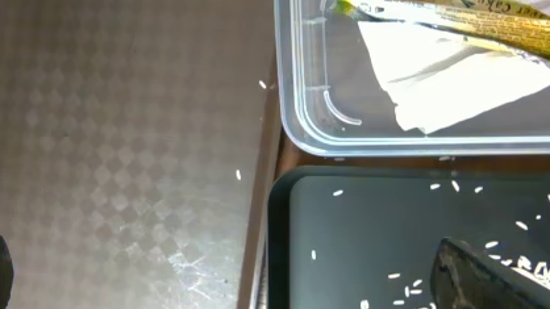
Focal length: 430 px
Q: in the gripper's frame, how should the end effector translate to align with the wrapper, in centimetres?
14.3 cm to the right, 2.8 cm up.

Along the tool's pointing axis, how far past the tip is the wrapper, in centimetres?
17.4 cm.

